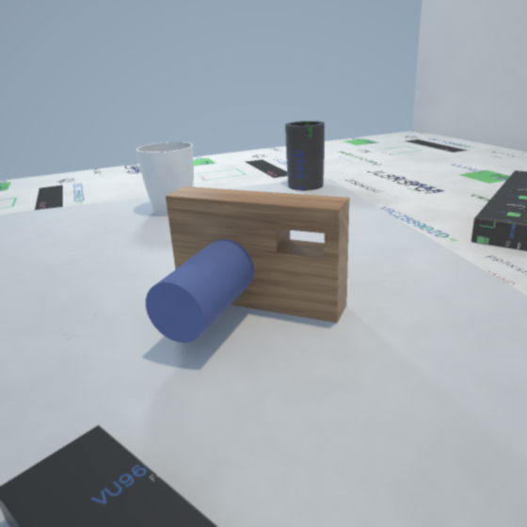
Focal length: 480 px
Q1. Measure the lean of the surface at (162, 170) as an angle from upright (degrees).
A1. 5°

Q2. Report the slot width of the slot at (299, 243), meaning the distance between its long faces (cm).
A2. 1.4 cm

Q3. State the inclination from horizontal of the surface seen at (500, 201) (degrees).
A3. 0°

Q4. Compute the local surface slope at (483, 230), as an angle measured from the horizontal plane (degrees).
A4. 90°

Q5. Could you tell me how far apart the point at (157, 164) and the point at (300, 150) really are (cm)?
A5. 15.8 cm

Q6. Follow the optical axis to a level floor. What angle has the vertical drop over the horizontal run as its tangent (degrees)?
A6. 24°

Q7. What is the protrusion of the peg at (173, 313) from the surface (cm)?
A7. 6.0 cm

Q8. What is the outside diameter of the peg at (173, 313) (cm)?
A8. 3.4 cm

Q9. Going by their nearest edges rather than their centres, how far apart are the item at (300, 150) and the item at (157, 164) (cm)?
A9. 11.0 cm

